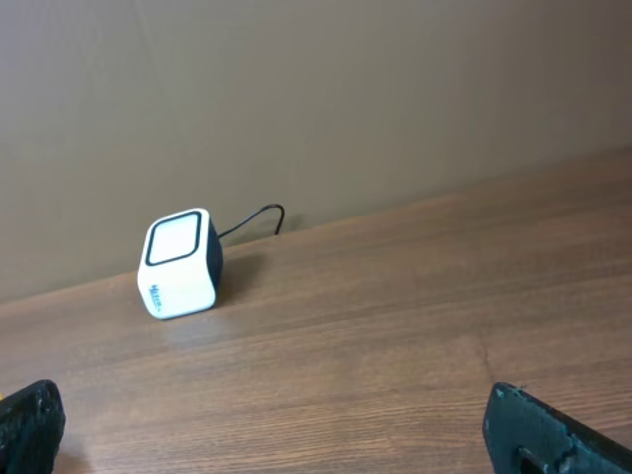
(1) Would nudging the camera rightward bring the white barcode scanner closer to the middle of the view?
Solution: No.
(2) Of the two upright gridlines in a rule-of-thirds overlay, which one, right or left, is closer to the white barcode scanner?
Solution: Left.
